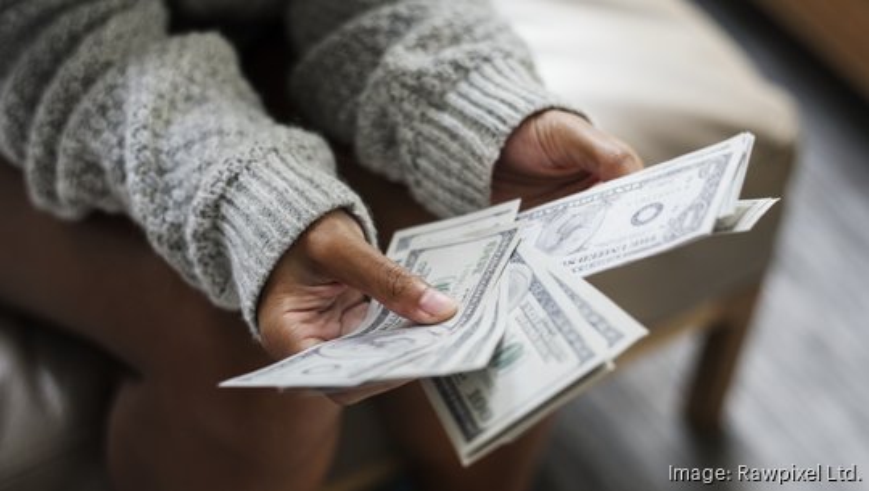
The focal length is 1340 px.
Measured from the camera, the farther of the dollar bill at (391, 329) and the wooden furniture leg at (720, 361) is the wooden furniture leg.
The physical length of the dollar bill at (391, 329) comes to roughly 14 centimetres.
